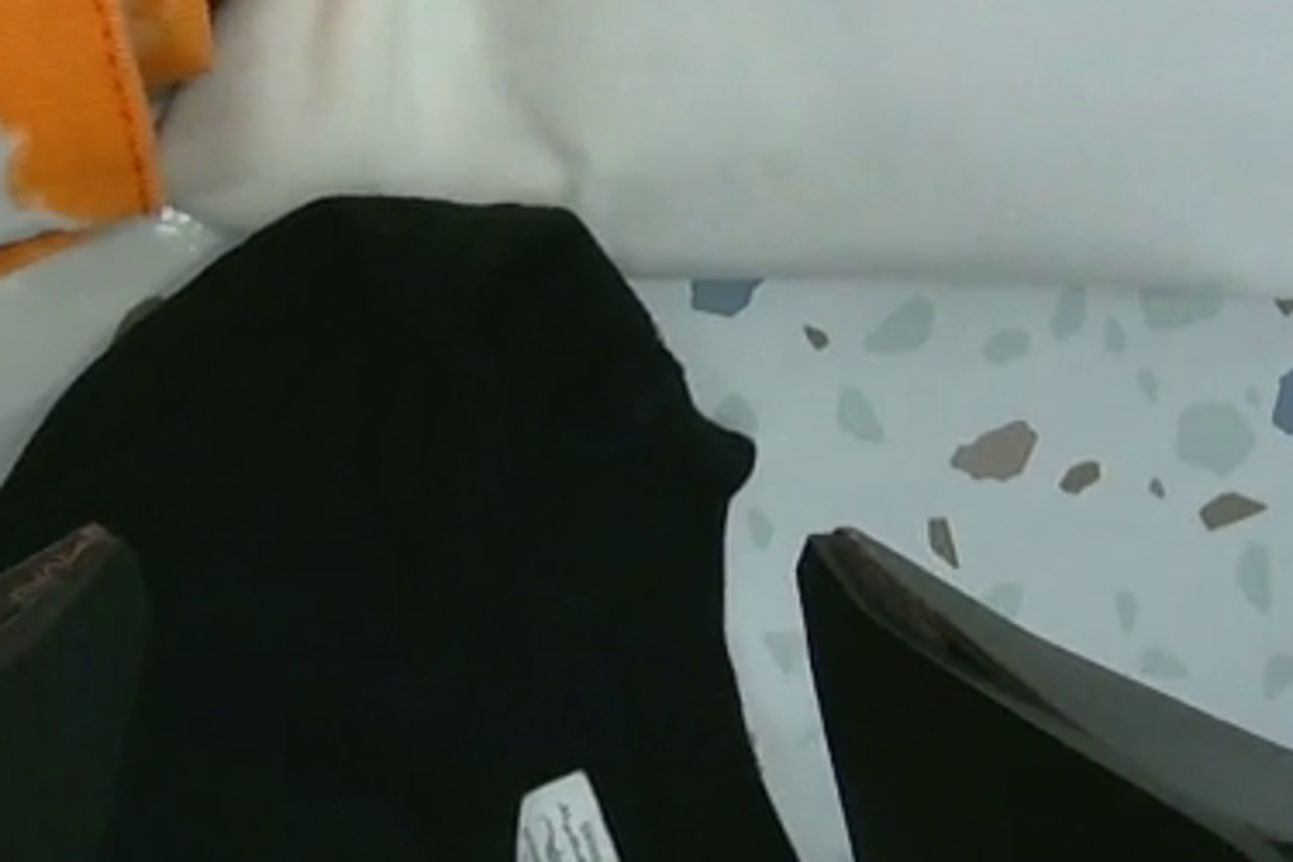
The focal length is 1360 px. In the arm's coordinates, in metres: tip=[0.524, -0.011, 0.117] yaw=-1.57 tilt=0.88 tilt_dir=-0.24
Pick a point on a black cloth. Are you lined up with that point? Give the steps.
Black cloth: at (349, 446)
Spot straight below the gripper: (326, 484)
Error right in the picture ≈ 0.004 m
Error up in the picture ≈ 0.006 m
Picture right, in the arm's axes = (cos(yaw), sin(yaw)) = (cos(-1.57), sin(-1.57)) = (0.001, -1.000)
Picture up, in the arm's axes = (-sin(yaw), cos(yaw)) = (1.000, 0.001)
Move = error right × picture right + error up × picture up = 0.004 × (0.001, -1.000) + 0.006 × (1.000, 0.001) = (0.006, -0.004) m
Goal = tip + move = (0.524, -0.011) + (0.006, -0.004) = (0.530, -0.015) m
Distance to move = √(0.006² + (-0.004)²) = 0.007 m
Lined up (within 0.02 m)? 0.007 < 0.02, so yes
